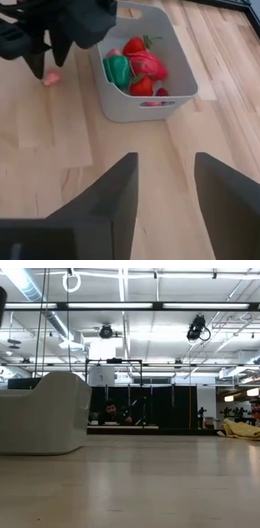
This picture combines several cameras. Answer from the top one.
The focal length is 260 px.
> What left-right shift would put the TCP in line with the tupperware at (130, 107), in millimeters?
Compared with the fingertips, the tupperware at (130, 107) sits off to the side by 31 mm to the left.
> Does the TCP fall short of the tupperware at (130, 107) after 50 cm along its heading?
no
